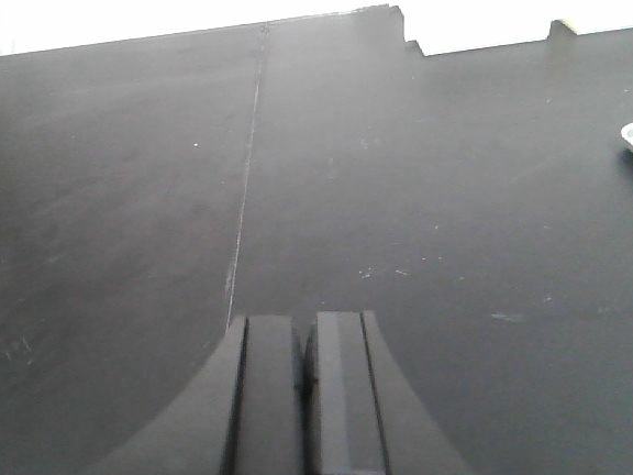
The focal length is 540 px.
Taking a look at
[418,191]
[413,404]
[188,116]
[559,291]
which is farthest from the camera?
[188,116]

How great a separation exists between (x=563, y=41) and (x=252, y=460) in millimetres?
602

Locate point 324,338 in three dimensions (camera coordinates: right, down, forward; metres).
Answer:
(0.002, 0.019, 0.103)

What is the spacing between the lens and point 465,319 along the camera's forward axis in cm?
29.4

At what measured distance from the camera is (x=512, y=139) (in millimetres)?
429

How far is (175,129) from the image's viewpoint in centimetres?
51.6

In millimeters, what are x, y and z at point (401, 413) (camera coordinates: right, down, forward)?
(13, 27, 84)

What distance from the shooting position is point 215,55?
2.182 ft

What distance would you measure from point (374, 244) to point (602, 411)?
15.4cm

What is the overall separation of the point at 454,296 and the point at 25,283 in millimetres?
276

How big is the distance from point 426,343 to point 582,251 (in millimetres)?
115

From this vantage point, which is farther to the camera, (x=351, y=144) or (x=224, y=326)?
(x=351, y=144)

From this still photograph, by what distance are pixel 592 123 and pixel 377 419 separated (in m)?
0.422

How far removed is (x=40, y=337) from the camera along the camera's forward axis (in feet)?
1.050

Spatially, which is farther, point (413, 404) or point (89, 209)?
point (89, 209)

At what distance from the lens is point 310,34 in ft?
2.241

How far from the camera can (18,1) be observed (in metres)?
0.729

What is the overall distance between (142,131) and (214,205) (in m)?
0.167

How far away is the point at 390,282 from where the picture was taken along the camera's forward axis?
322 millimetres

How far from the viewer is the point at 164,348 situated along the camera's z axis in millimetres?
302

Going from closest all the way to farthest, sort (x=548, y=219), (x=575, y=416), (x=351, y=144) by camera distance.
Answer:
(x=575, y=416)
(x=548, y=219)
(x=351, y=144)

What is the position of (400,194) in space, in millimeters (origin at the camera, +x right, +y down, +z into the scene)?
(60, -31, 389)

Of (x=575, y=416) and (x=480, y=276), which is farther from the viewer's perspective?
(x=480, y=276)
